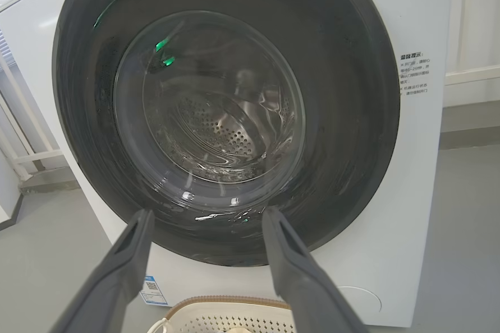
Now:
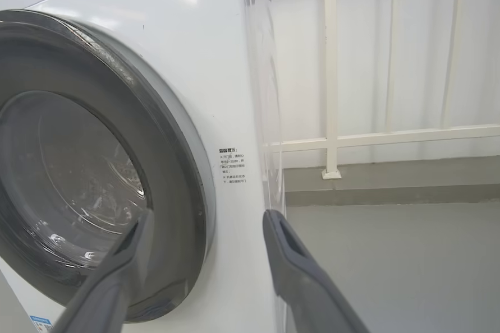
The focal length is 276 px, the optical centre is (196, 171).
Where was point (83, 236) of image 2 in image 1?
[198, 184]
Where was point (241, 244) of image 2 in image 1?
[406, 166]
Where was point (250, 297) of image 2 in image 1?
[404, 226]
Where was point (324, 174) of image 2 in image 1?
hidden
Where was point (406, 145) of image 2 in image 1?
[478, 88]
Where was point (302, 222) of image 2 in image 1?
hidden
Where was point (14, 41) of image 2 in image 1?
out of view
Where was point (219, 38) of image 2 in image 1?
out of view
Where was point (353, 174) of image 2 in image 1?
hidden
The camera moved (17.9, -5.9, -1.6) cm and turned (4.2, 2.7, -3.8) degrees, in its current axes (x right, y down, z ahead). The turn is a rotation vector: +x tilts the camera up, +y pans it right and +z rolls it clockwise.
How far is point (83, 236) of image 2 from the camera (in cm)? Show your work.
In image 1: (198, 184)
Lens distortion: small
With the camera's turn undone = (198, 184) rotated by (-4.2, -2.7, 3.8) degrees = (183, 204)
Parallax in x = 183 - 83 = 100 px
Pixels from centre = 183 - 196 = -13 px
Depth = (focal length * move right - pixels from centre * move ahead) / parallax = (276 * 17.9 - (-13) * (-1.6)) / 100 = (4940.4 - 20.8) / 100 = 4919.6 / 100 = 49.2 cm
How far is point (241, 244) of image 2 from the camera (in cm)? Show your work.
In image 1: (406, 166)
Lens distortion: too large to triangulate
Depth by eye ≈ 35.1 cm
